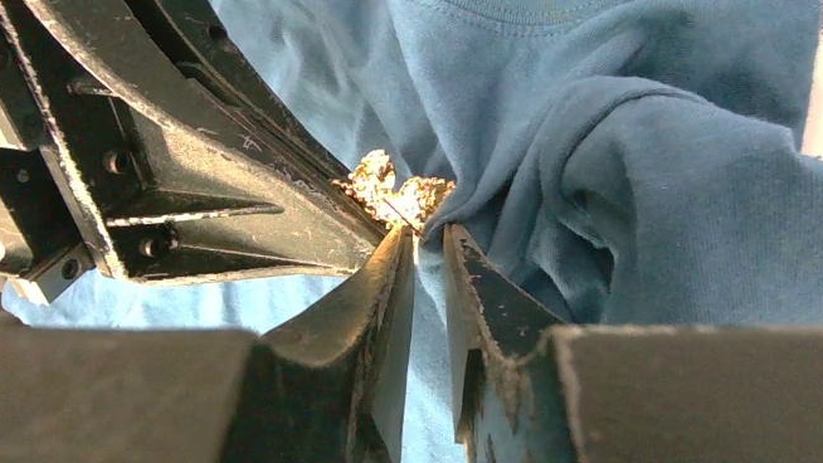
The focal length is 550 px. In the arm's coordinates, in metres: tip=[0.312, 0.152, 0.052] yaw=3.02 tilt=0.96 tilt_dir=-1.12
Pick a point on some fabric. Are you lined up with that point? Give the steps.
Fabric: at (530, 22)
Going straight down, the gripper lands at: (427, 234)
Error right in the image ≈ 0.017 m
Error up in the image ≈ 0.058 m
Image right, in the arm's axes = (cos(yaw), sin(yaw)) = (cos(3.02), sin(3.02)) = (-0.993, 0.121)
Image up, in the arm's axes = (-sin(yaw), cos(yaw)) = (-0.121, -0.993)
Move = error right × image right + error up × image up = 0.017 × (-0.993, 0.121) + 0.058 × (-0.121, -0.993) = (-0.024, -0.056) m
New position = tip + move = (0.312, 0.152) + (-0.024, -0.056) = (0.288, 0.096) m
Length of the move = √((-0.024)² + (-0.056)²) = 0.061 m
Lined up (within 0.02 m)? 0.061 ≥ 0.02, so no
